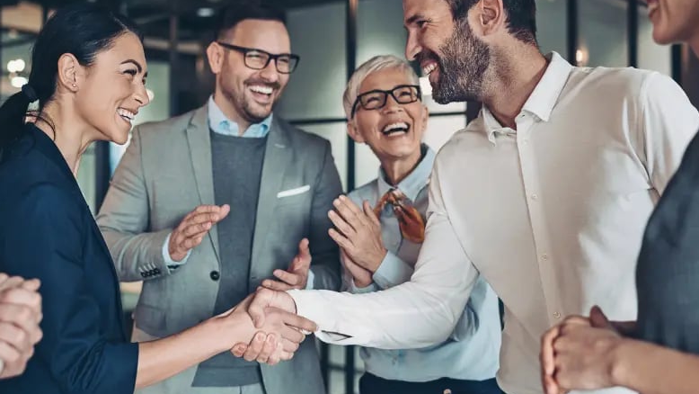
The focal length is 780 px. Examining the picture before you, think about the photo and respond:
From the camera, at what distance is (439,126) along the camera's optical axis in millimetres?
3706

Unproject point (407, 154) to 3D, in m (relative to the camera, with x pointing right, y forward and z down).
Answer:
(0.18, 2.44, -0.13)

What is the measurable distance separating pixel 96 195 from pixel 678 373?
13.9 ft

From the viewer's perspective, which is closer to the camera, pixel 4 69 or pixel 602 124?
pixel 602 124

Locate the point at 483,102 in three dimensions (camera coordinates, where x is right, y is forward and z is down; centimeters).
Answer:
(31, 183, -22)

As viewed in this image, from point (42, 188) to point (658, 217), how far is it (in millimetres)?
1026

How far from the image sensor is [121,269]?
7.51 feet

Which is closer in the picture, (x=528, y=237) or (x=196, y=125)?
(x=528, y=237)

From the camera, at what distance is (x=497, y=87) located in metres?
1.79

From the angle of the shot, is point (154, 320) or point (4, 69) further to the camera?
point (4, 69)

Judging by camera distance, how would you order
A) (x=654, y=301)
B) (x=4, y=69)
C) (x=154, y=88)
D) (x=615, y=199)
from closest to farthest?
(x=654, y=301) < (x=615, y=199) < (x=4, y=69) < (x=154, y=88)

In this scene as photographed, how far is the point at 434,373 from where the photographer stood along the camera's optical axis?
223 cm

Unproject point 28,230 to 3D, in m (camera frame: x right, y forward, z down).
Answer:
(-0.57, 1.35, 0.06)

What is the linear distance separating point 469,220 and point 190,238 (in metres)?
0.76

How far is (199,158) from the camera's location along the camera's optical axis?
2.40 meters

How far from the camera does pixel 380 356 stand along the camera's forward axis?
7.53ft

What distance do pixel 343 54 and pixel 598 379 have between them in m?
3.15

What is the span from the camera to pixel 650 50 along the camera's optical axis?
4399 millimetres

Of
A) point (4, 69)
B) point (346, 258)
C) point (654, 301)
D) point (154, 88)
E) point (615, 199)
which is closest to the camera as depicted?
point (654, 301)

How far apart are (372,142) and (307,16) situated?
1.90 meters

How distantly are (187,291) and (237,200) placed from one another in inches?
13.0

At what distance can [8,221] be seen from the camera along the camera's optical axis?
136cm

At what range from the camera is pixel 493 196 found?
5.84 feet
